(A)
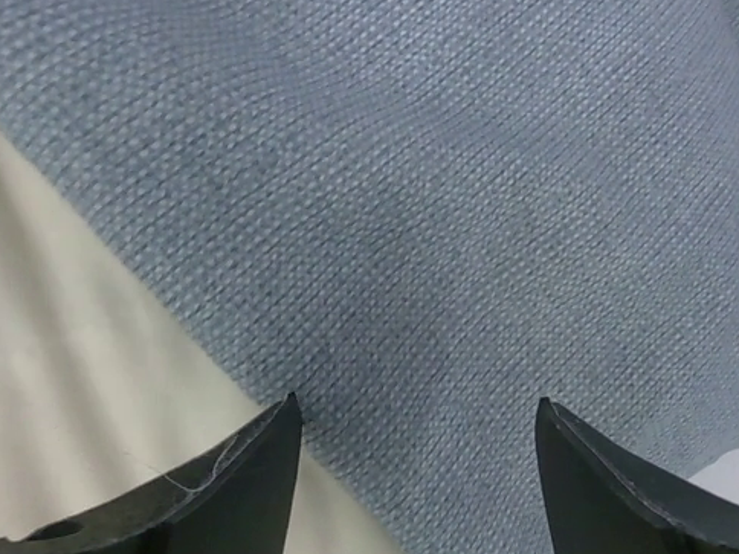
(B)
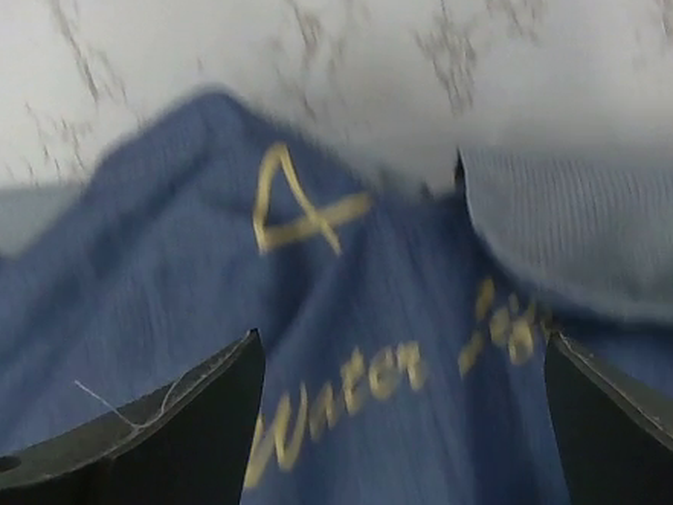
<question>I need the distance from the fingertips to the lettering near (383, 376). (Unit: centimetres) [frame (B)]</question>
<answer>7.2</answer>
